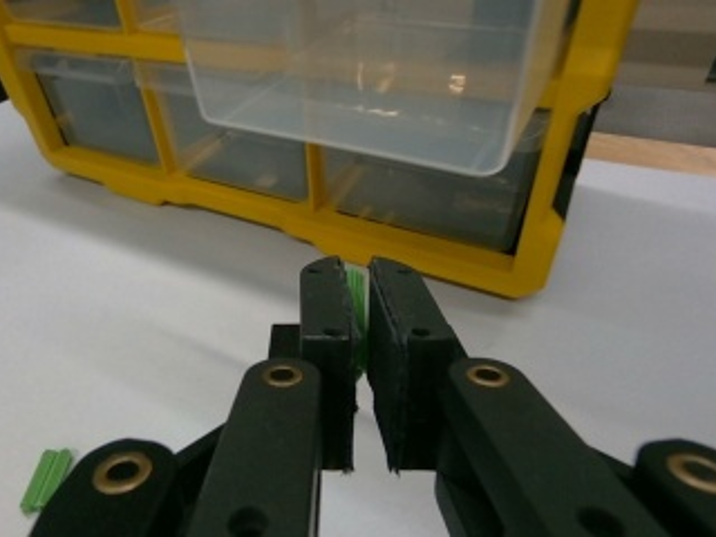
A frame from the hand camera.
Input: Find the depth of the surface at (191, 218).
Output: Around 33.8 centimeters
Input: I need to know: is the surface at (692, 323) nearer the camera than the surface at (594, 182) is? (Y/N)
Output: Y
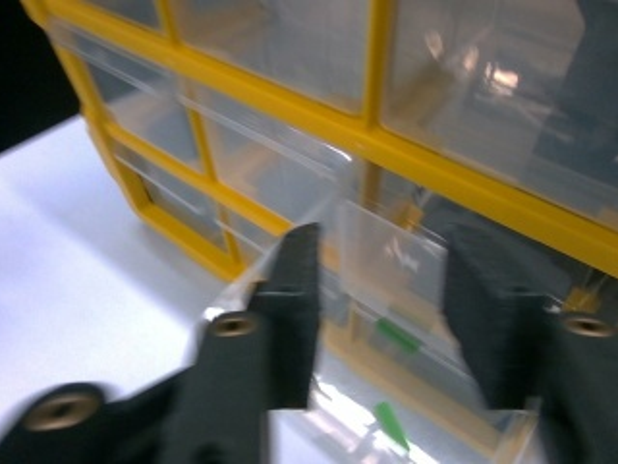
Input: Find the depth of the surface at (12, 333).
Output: Around 36.4 centimeters
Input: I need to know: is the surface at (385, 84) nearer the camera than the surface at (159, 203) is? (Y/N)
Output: Y
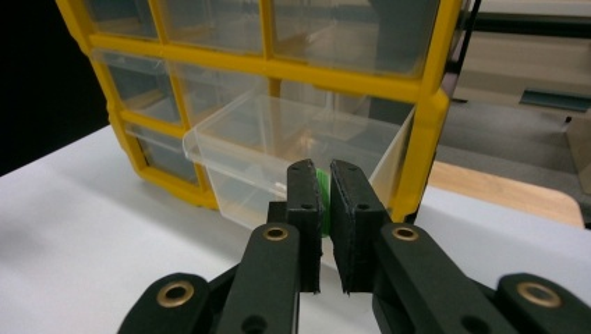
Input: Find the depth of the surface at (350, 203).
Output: Around 8.0 centimeters
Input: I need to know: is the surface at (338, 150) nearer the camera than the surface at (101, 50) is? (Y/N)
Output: Y
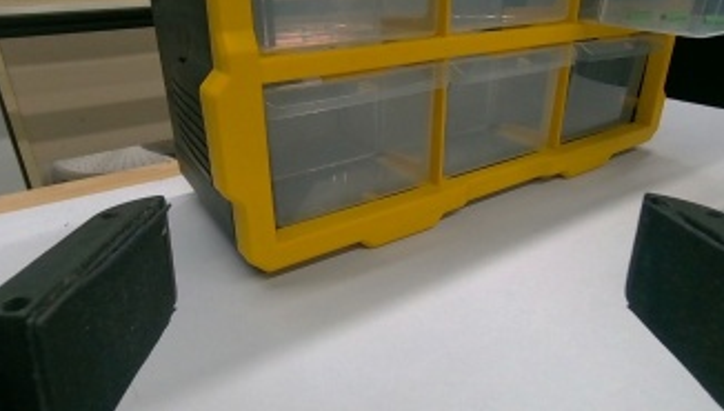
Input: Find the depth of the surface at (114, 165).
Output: Around 120.7 centimeters
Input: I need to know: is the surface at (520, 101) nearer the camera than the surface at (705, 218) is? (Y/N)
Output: N
